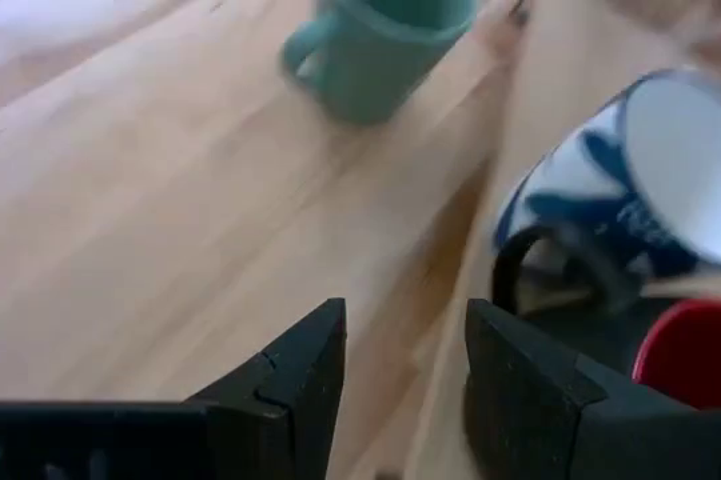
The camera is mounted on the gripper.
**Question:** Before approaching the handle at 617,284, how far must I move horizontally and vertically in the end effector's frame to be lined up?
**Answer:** Right 3.6 inches; down 0.8 inches.

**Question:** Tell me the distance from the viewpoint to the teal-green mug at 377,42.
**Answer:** Approx. 8.7 inches.

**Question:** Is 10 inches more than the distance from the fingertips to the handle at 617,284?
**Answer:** Yes.

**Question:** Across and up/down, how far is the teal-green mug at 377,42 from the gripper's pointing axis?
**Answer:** Left 0.3 inches; up 3.0 inches.

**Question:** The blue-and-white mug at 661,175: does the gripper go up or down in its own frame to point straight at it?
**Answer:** Up.

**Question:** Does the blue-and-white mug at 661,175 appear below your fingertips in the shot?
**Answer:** No.

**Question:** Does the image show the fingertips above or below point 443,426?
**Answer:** Above.

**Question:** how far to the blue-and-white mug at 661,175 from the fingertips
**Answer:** Approx. 5.0 inches.

